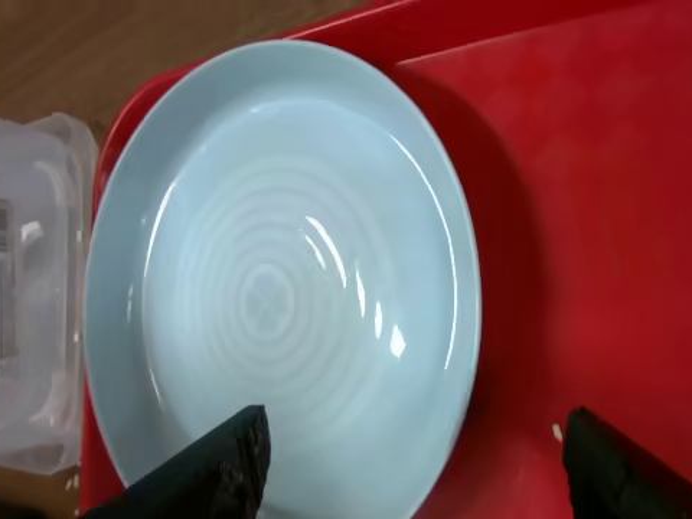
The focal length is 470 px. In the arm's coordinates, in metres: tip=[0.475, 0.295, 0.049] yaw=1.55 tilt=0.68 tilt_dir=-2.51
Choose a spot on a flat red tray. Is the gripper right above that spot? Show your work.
Flat red tray: at (679, 216)
Where the gripper would land: (494, 387)
Error right in the image ≈ 0.052 m
Error up in the image ≈ 0.048 m
Image right, in the arm's axes = (cos(yaw), sin(yaw)) = (cos(1.55), sin(1.55)) = (0.021, 1.000)
Image up, in the arm's axes = (-sin(yaw), cos(yaw)) = (-1.000, 0.021)
Move = error right * image right + error up * image up = 0.052 * (0.021, 1.000) + 0.048 * (-1.000, 0.021) = (-0.047, 0.053) m
New position = tip + move = (0.475, 0.295) + (-0.047, 0.053) = (0.428, 0.348) m
Distance to move = sqrt((-0.047)^2 + 0.053^2) = 0.071 m
Lined up (within 0.02 m)? 0.071 >= 0.02, so no
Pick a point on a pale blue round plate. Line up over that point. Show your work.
Pale blue round plate: at (276, 274)
Where the gripper would land: (494, 387)
Error right in the image ≈ -0.087 m
Error up in the image ≈ 0.035 m
Image right, in the arm's axes = (cos(yaw), sin(yaw)) = (cos(1.55), sin(1.55)) = (0.021, 1.000)
Image up, in the arm's axes = (-sin(yaw), cos(yaw)) = (-1.000, 0.021)
Move = error right * image right + error up * image up = -0.087 * (0.021, 1.000) + 0.035 * (-1.000, 0.021) = (-0.037, -0.086) m
New position = tip + move = (0.475, 0.295) + (-0.037, -0.086) = (0.438, 0.209) m
Distance to move = sqrt((-0.037)^2 + (-0.086)^2) = 0.094 m
Lined up before the move (within 0.02 m)? 0.094 >= 0.02, so no
